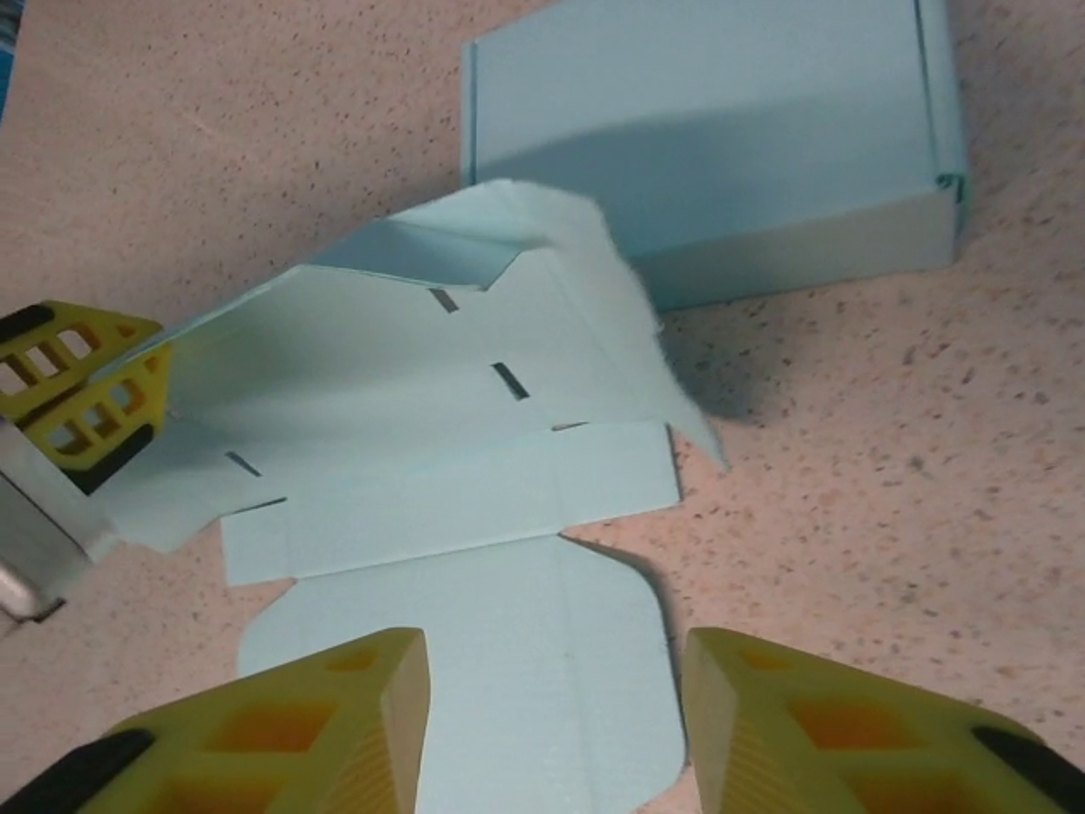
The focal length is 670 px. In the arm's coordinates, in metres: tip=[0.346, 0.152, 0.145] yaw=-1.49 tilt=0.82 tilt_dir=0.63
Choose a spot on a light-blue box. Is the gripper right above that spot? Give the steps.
Light-blue box: at (767, 144)
Where the gripper would land: (764, 602)
Offset right in the picture ≈ 0.020 m
Offset up in the picture ≈ 0.126 m
Picture right, in the arm's axes = (cos(yaw), sin(yaw)) = (cos(-1.49), sin(-1.49)) = (0.081, -0.997)
Picture up, in the arm's axes = (-sin(yaw), cos(yaw)) = (0.997, 0.081)
Move = offset right × picture right + offset up × picture up = 0.020 × (0.081, -0.997) + 0.126 × (0.997, 0.081) = (0.127, -0.010) m
Target = tip + move = (0.346, 0.152) + (0.127, -0.010) = (0.473, 0.142) m
Length of the move = √(0.127² + (-0.010)²) = 0.127 m
Lined up (within 0.02 m)? 0.127 ≥ 0.02, so no
